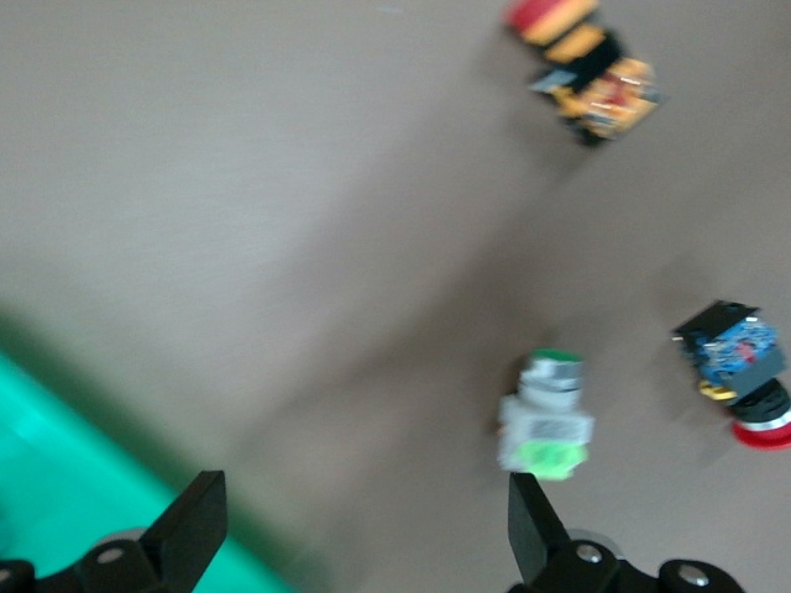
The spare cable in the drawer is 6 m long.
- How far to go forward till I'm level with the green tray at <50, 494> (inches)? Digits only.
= 3.0
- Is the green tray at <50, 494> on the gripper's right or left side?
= left
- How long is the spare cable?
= 6 m long.
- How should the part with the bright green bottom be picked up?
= Grip its sides gently.
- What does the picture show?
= A gripper's two black fingers are over a plain grey surface with three small button- or switch-like parts on it and a green object in the lower left corner.
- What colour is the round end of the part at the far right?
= It is red.
